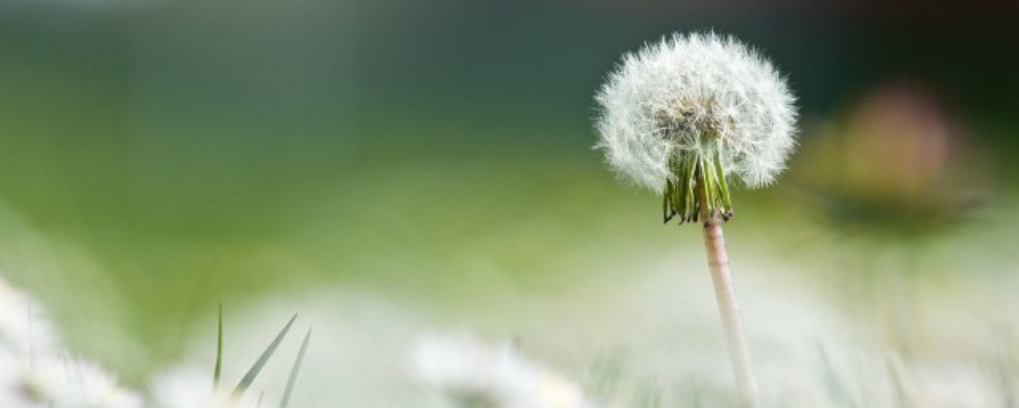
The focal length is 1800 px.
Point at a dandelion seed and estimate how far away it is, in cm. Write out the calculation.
Pixel: (696, 121)
Opposite edges: (599, 117), (793, 126)
Size in the image = √((793 − 599)² + (126 − 117)²) = 194 px
Real size ≈ 4.2 cm
Distance from the camera = focal length × real size / size in the image = 1800 × 4.2 / 194 = 39.0 cm
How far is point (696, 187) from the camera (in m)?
0.370
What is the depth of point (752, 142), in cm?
39.0
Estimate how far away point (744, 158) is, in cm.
38.8
